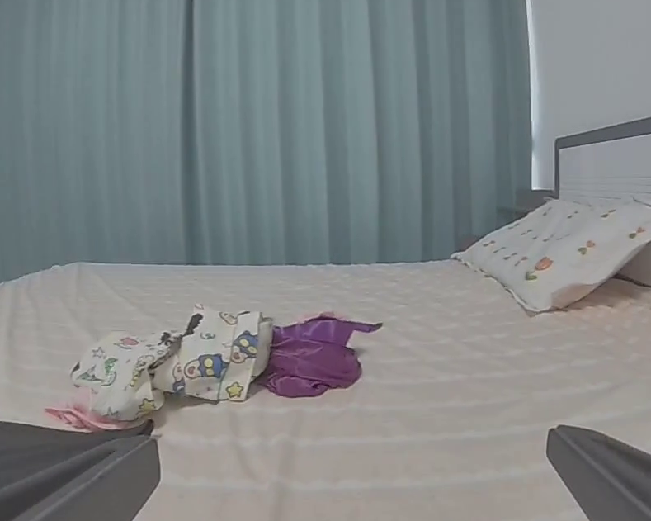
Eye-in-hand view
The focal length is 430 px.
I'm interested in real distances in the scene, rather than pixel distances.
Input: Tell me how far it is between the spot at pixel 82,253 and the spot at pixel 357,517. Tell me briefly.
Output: I get 2.13 m.
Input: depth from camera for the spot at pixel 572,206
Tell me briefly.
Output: Depth: 1.20 m.
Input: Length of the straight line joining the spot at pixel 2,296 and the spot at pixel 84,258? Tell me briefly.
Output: About 0.97 m, straight-line.
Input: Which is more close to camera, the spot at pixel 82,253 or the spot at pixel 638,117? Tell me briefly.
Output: It looks like the spot at pixel 638,117 is nearer.
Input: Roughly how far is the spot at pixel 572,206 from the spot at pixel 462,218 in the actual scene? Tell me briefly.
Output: I get 0.71 m.
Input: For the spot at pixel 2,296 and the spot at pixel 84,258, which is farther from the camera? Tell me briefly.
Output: The farther one is the spot at pixel 84,258.
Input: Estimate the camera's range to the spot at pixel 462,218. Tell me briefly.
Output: The camera is 1.90 m from the spot at pixel 462,218.
